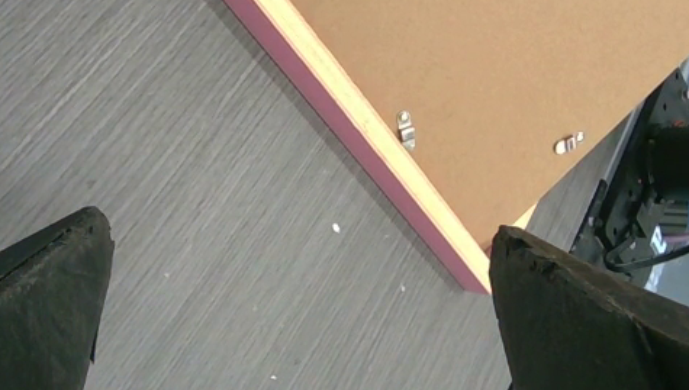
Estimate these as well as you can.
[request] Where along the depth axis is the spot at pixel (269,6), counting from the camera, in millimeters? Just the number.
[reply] 282
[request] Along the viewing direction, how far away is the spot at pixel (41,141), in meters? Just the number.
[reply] 0.234
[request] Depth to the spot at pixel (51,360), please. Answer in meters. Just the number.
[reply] 0.114
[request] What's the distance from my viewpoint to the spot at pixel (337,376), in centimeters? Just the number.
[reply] 33.5
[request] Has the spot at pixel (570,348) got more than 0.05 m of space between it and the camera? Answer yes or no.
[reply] Yes.
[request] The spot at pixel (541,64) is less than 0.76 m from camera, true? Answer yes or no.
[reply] Yes.
